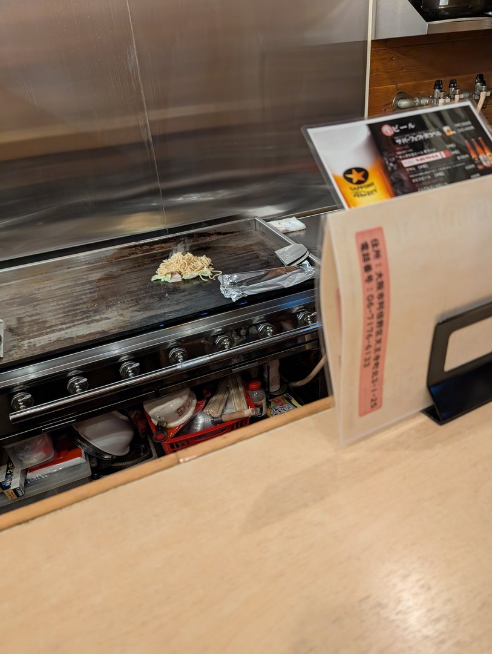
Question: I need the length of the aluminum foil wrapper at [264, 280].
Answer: Around 0.3 metres long.

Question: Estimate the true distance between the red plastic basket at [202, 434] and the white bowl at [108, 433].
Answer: 0.3 metres

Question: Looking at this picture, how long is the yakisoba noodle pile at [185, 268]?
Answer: That's around 0.2 metres.

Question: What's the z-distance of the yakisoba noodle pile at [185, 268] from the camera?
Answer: 1.8 metres.

